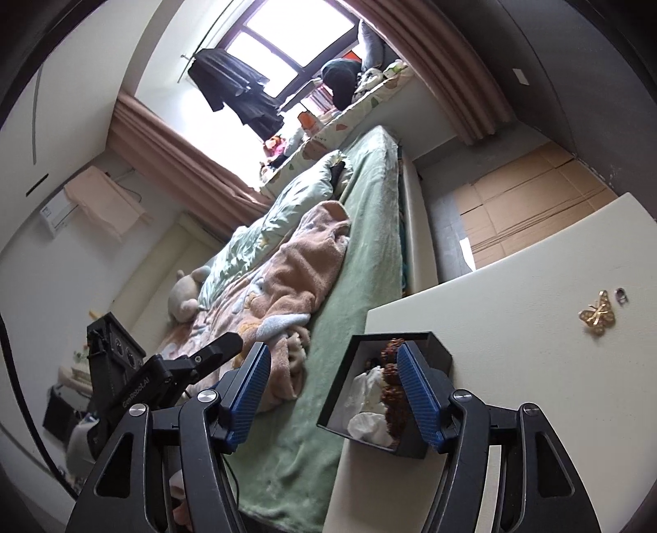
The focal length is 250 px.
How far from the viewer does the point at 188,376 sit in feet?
0.457

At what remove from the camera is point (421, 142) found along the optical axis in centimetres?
140.0

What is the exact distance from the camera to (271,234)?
36.95 inches

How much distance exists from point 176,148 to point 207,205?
0.605 metres

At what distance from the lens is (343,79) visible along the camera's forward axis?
140.3 cm

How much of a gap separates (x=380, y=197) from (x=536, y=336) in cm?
58.5

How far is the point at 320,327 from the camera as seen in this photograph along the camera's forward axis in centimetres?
45.3

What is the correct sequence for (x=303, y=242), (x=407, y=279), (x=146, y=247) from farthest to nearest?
(x=146, y=247), (x=407, y=279), (x=303, y=242)

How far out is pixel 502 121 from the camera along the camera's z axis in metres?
1.027

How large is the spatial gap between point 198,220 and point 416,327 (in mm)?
2482

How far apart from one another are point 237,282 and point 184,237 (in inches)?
64.23

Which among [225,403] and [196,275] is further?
[196,275]

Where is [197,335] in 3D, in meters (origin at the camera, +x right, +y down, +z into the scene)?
(-0.659, 0.259, 1.093)

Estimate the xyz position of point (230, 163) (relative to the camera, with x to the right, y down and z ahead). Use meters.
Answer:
(-0.897, -1.056, 1.935)

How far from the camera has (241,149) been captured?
2.087 m

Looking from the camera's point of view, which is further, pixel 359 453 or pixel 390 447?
pixel 359 453

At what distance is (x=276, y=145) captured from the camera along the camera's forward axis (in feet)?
7.521
